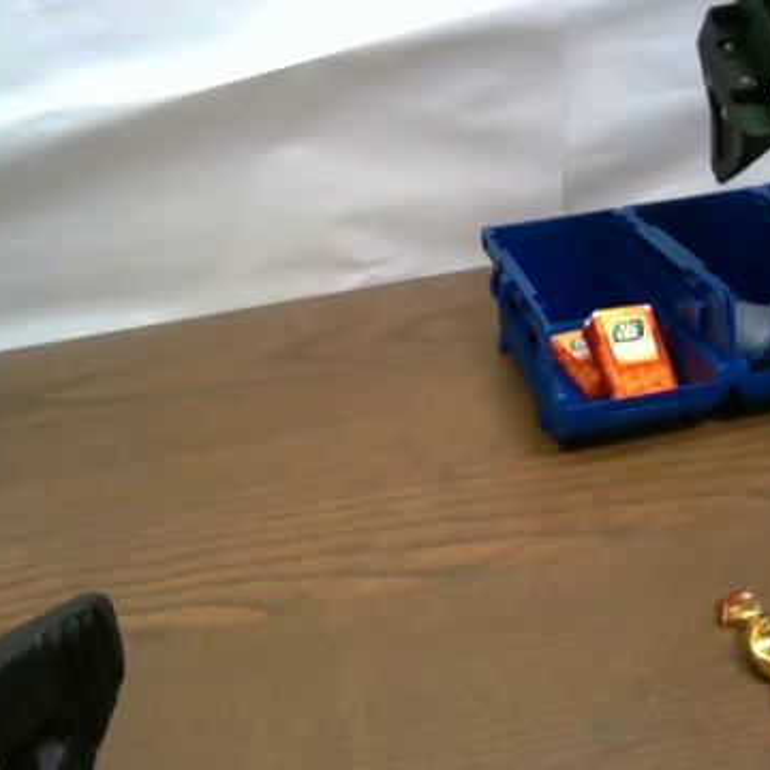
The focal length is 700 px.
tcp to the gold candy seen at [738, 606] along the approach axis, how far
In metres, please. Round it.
About 0.15 metres.
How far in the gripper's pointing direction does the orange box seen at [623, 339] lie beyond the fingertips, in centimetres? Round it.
About 30 centimetres.
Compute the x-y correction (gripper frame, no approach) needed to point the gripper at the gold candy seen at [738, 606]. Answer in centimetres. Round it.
11 centimetres to the right / 13 centimetres down.
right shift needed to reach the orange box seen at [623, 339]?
Yep.
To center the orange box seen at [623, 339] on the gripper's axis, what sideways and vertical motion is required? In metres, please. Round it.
0.08 metres to the right / 0.08 metres down.
